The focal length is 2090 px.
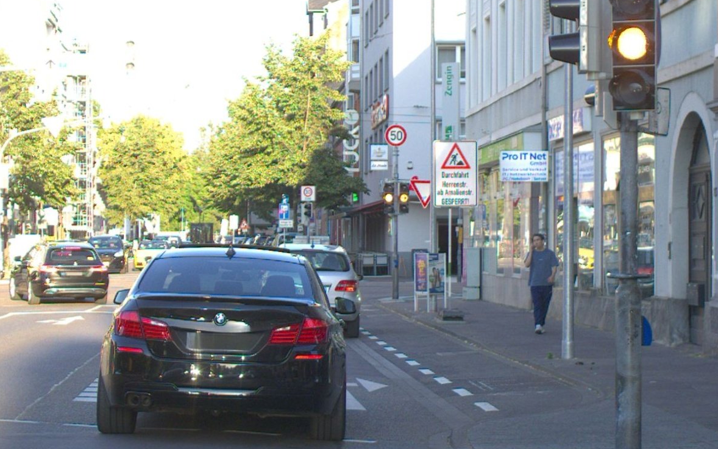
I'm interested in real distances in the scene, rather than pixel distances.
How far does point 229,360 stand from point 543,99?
31.5 meters

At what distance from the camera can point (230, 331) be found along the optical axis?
1472 centimetres

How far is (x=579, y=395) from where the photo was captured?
816 inches

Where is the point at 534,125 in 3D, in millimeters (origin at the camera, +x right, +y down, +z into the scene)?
(3872, -2168, 46375)

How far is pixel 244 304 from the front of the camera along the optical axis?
1479cm

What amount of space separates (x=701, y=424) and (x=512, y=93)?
1336 inches

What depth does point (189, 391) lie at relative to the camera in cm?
1467

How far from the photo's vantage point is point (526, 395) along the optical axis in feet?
69.3

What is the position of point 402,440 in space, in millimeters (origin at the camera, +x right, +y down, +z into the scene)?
(340, 1677, 16368)

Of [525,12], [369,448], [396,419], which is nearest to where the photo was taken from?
[369,448]

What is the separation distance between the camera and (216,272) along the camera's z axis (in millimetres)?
14682

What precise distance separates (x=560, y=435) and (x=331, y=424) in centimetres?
202

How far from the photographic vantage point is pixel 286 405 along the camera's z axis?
1461 centimetres

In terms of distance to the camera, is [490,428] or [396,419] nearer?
[490,428]

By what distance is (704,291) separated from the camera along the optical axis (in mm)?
30341

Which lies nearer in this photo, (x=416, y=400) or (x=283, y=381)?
(x=283, y=381)

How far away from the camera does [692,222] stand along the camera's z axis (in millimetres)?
30357

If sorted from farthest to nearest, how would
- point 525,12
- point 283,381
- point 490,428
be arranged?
1. point 525,12
2. point 490,428
3. point 283,381

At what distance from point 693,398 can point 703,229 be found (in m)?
10.6

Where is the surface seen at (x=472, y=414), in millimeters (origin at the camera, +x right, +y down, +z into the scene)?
(1043, 1743, 19307)

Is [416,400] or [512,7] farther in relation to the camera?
[512,7]

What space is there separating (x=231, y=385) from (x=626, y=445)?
3128mm

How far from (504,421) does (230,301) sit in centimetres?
369
